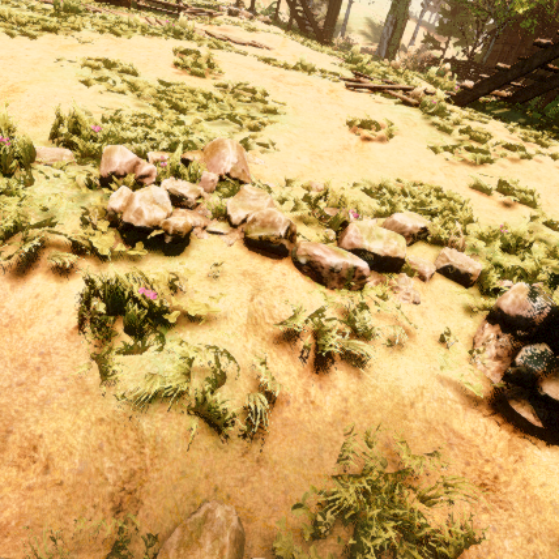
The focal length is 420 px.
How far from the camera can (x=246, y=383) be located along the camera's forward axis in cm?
268

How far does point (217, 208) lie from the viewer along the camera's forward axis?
11.4 feet

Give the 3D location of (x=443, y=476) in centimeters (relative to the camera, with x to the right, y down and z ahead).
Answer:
(102, 122, 261)

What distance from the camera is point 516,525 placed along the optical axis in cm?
241

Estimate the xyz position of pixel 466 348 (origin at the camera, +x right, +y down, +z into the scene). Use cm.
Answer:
(148, 54, 333)

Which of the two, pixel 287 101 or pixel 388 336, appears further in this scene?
pixel 287 101

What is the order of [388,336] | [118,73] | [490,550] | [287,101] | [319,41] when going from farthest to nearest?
[319,41], [287,101], [118,73], [388,336], [490,550]

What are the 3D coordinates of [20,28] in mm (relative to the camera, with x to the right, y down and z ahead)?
(-4125, -3998, 6572)

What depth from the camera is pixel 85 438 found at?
2212mm

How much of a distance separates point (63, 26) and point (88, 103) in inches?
143

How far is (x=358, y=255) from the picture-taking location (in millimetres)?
3583

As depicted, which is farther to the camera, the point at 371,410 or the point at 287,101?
the point at 287,101

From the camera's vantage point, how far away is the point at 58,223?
3.16 metres

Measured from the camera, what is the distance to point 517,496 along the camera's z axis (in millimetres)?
2519

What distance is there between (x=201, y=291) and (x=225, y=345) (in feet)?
1.43

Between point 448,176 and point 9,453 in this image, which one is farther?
point 448,176

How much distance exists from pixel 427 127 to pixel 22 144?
562cm

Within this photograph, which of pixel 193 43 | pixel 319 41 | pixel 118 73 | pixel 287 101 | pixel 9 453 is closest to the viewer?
pixel 9 453

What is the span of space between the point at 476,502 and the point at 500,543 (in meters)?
0.22

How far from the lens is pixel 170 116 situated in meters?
4.88

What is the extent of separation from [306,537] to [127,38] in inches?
321

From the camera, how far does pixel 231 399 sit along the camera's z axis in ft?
8.53

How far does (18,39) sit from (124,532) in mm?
6897
